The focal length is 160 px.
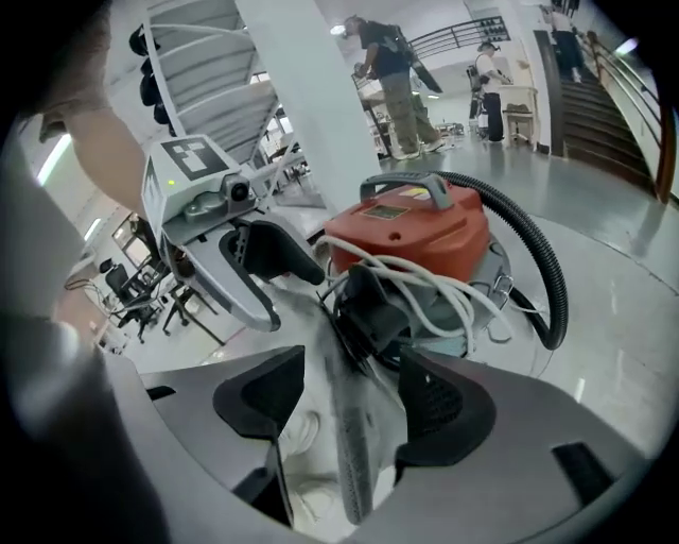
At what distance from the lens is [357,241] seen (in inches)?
6.37

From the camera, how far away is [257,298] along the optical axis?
4.11 inches

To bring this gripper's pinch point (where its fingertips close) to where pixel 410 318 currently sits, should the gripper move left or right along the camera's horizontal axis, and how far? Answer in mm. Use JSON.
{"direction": "right", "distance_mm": 70}

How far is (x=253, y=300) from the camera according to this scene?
10.2cm

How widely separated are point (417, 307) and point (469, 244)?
0.085 metres

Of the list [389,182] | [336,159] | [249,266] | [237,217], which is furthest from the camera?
[336,159]

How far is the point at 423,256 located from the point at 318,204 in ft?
4.262

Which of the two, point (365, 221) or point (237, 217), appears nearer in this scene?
point (237, 217)

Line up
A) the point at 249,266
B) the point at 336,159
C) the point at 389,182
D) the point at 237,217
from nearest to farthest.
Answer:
the point at 237,217
the point at 249,266
the point at 389,182
the point at 336,159

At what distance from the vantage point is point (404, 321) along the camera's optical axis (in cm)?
14.4

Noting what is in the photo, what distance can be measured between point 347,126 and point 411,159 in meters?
1.087

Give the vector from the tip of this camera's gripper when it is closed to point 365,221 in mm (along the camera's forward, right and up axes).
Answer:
(81, 30, 112)

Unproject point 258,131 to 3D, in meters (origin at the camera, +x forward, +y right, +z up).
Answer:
(1.008, -0.751, 1.191)

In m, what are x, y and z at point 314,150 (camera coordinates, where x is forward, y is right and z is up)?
(0.560, -0.130, 0.493)

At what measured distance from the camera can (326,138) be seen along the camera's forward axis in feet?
1.630

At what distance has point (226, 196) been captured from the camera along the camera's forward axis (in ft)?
0.369

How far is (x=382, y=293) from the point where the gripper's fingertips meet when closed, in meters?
0.060

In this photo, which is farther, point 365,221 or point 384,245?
point 365,221

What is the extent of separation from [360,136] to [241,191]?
2.172ft

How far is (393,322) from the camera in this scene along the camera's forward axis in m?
0.139

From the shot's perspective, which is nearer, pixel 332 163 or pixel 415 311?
pixel 415 311

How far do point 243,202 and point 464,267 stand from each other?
8.98 inches

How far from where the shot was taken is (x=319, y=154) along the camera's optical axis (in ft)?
1.843

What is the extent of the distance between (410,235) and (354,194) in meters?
0.604

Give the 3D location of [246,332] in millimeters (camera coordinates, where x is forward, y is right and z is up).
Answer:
(683, -487, -301)

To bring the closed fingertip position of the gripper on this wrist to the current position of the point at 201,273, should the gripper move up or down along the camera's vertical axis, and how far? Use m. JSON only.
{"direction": "up", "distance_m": 0.051}

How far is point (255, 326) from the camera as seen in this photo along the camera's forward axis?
9.9 centimetres
